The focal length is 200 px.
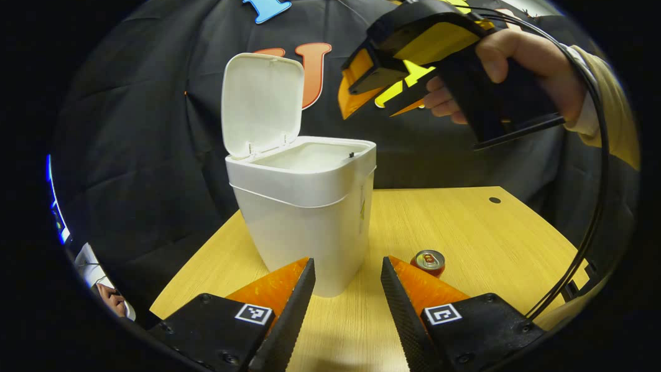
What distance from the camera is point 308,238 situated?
238 millimetres

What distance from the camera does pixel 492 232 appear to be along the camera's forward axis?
1.339 ft

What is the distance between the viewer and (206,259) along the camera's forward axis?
14.93 inches

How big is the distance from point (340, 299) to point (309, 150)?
0.330 metres

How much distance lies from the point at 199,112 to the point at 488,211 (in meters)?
1.148

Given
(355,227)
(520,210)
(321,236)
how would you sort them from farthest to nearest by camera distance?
(520,210) > (355,227) > (321,236)

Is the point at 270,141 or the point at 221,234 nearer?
the point at 270,141

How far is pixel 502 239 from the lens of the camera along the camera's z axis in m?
0.374

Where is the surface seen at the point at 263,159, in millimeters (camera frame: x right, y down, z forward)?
(-111, -48, 311)

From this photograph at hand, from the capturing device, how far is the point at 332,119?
0.606 meters

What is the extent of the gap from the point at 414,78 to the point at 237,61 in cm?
52.2

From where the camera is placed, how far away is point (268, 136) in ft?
1.089

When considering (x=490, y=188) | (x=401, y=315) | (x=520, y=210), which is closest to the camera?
(x=401, y=315)

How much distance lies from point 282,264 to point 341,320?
14.8 cm

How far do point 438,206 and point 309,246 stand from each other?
0.503 meters

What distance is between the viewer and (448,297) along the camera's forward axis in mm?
76

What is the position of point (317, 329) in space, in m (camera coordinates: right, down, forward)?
(-0.030, 0.261, 0.240)

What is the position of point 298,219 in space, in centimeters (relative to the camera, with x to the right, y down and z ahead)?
(-3.8, 4.5, 22.6)

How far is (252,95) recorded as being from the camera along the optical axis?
0.881 ft

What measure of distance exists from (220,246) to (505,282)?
0.669m

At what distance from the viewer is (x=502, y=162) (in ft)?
1.895

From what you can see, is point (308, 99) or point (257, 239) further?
point (308, 99)

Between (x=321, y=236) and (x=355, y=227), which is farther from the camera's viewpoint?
(x=355, y=227)
